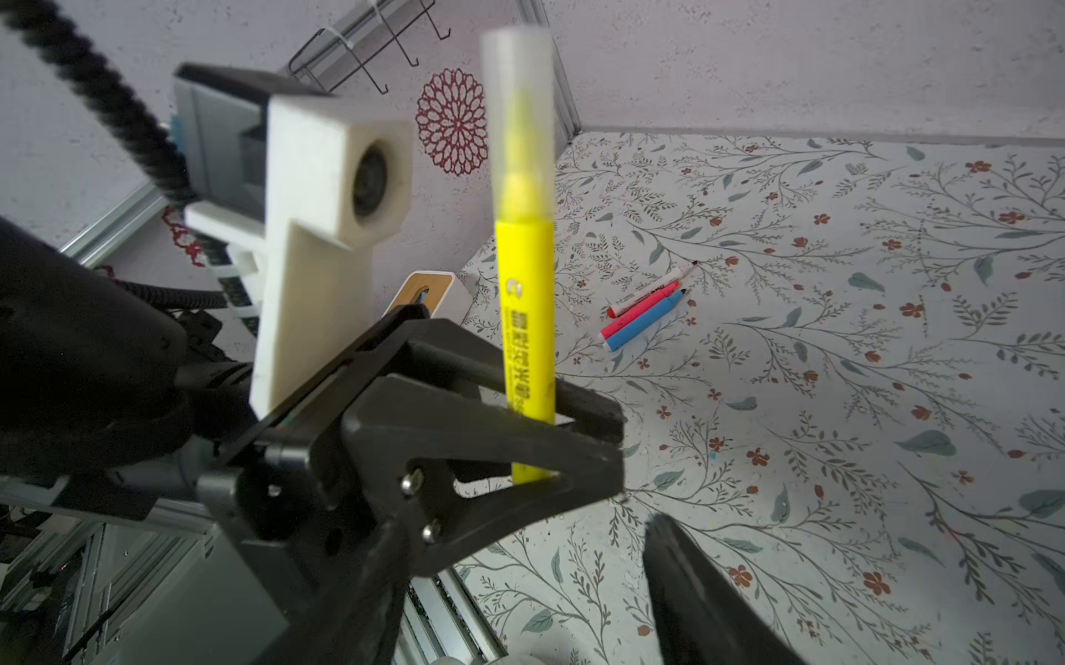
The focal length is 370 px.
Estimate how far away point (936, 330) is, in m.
0.339
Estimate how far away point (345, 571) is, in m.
0.072
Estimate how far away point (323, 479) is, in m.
0.097
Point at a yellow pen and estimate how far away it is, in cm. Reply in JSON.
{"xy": [516, 49], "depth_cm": 7.5}
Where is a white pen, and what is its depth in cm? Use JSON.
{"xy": [630, 298], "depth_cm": 49.4}
